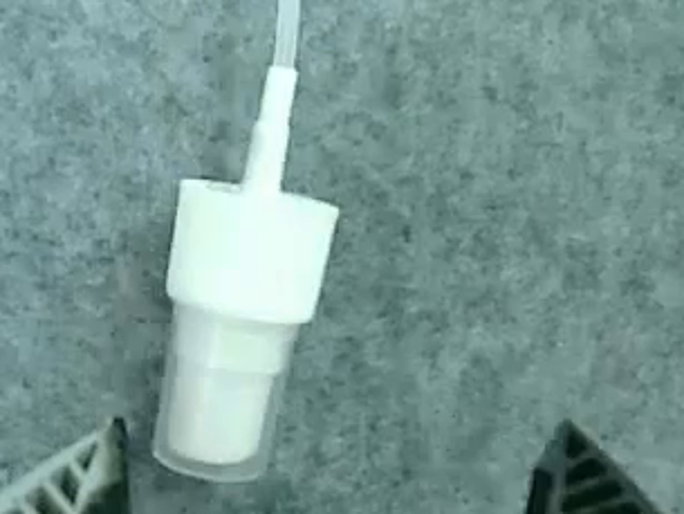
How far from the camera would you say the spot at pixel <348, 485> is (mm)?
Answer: 159 mm
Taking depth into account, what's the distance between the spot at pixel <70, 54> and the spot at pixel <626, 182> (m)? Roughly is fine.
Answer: 0.09 m
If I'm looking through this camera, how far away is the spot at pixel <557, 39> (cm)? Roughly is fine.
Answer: 17 cm
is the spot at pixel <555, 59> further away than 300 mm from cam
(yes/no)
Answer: no
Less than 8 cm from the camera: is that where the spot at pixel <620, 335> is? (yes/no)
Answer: no
